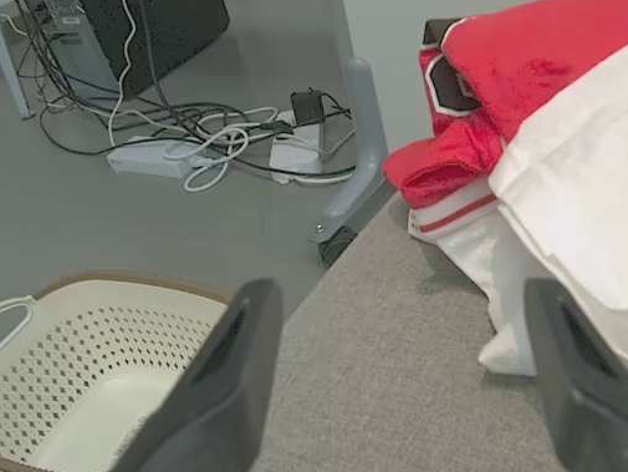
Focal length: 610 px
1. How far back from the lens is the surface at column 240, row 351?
Depth: 9.0 cm.
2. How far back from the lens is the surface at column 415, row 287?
Depth: 27.3 cm.
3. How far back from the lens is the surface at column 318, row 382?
Depth: 25.1 cm.
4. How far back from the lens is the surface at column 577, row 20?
Depth: 22.7 cm.
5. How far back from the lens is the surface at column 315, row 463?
Depth: 22.1 cm.
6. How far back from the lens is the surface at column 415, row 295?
Depth: 26.9 cm.
